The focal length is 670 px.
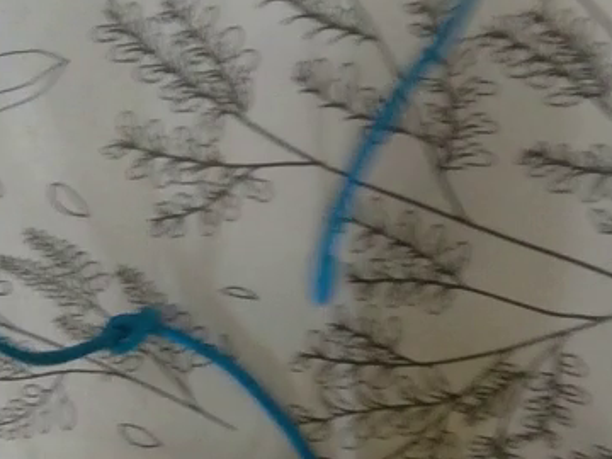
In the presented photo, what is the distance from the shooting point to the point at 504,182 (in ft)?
0.29

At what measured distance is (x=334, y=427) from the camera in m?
0.09

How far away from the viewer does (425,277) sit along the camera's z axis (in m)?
0.09

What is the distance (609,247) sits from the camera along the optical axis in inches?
3.39

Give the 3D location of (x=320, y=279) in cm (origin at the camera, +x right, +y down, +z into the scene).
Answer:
(0.2, 0.7, 9.2)

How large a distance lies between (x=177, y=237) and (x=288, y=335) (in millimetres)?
21

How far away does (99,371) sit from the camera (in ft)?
0.32

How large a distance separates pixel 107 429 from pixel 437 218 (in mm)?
58

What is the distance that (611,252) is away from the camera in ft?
0.28

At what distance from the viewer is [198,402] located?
0.10m

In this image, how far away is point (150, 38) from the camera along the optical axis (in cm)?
9.4

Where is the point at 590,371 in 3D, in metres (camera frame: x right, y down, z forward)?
(0.037, 0.018, 0.087)

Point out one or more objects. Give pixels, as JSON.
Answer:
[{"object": "blue cable", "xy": [126, 334]}]

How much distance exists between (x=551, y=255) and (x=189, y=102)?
53 mm

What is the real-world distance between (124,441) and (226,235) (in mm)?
36
